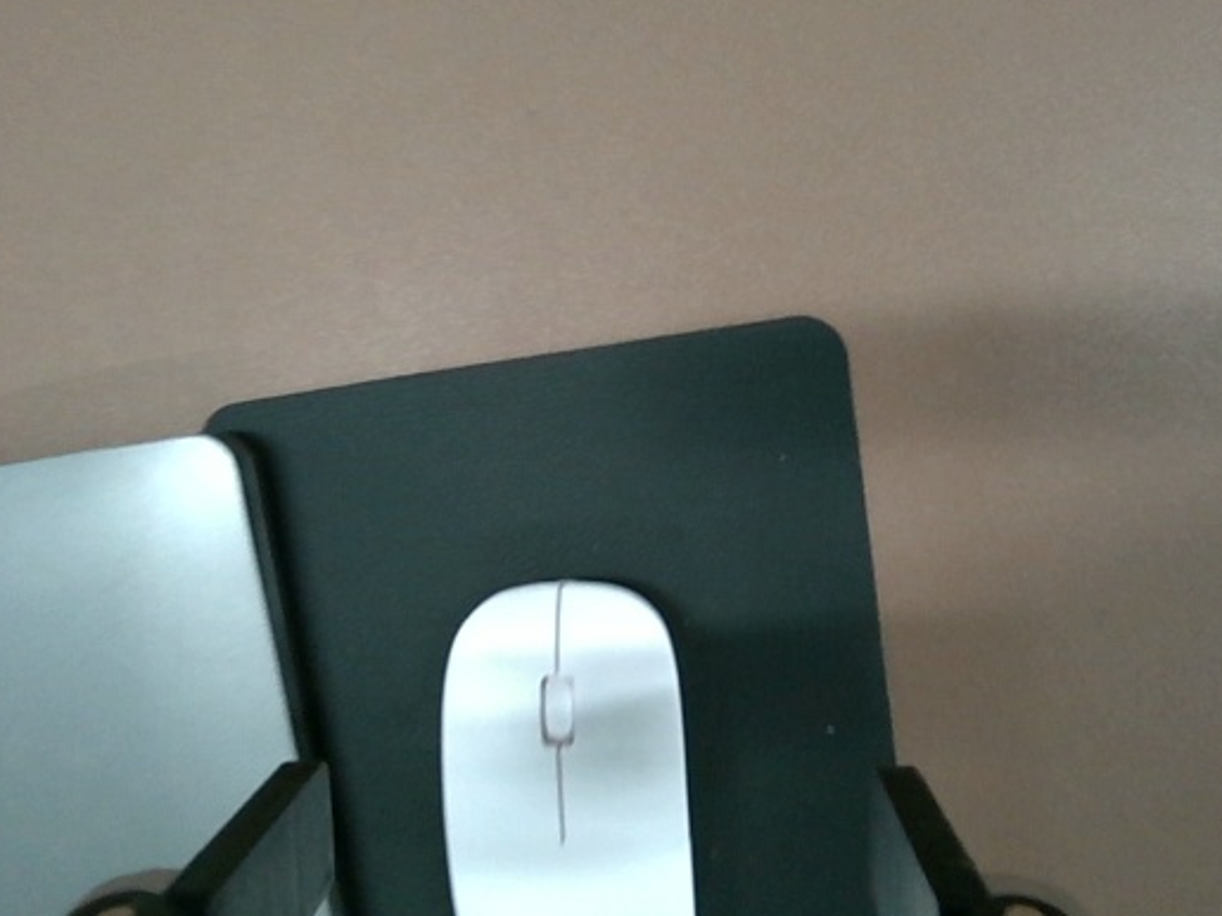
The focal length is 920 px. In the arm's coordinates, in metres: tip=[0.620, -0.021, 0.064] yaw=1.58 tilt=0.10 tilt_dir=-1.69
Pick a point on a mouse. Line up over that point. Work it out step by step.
Mouse: at (568, 796)
Spot straight below the gripper: (635, 717)
Gap right in the picture ≈ -0.016 m
Gap up in the picture ≈ -0.018 m
Picture right, in the arm's axes = (cos(yaw), sin(yaw)) = (cos(1.58), sin(1.58)) = (-0.009, 1.000)
Picture up, in the arm's axes = (-sin(yaw), cos(yaw)) = (-1.000, -0.009)
Move = gap right * picture right + gap up * picture up = -0.016 * (-0.009, 1.000) + (-0.018) * (-1.000, -0.009) = (0.018, -0.016) m
Target = tip + move = (0.620, -0.021) + (0.018, -0.016) = (0.638, -0.037) m
Distance to move = sqrt(0.018^2 + (-0.016)^2) = 0.024 m
Lined up to begin with (within 0.02 m)? 0.024 >= 0.02, so no
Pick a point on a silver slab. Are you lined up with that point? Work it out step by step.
Silver slab: at (58, 649)
Spot straight below the gripper: (635, 717)
Gap right in the picture ≈ -0.148 m
Gap up in the picture ≈ 0.014 m
Picture right, in the arm's axes = (cos(yaw), sin(yaw)) = (cos(1.58), sin(1.58)) = (-0.009, 1.000)
Picture up, in the arm's axes = (-sin(yaw), cos(yaw)) = (-1.000, -0.009)
Move = gap right * picture right + gap up * picture up = -0.148 * (-0.009, 1.000) + 0.014 * (-1.000, -0.009) = (-0.013, -0.148) m
Target = tip + move = (0.620, -0.021) + (-0.013, -0.148) = (0.607, -0.169) m
Distance to move = sqrt((-0.013)^2 + (-0.148)^2) = 0.149 m
Lined up (within 0.02 m)? 0.149 >= 0.02, so no
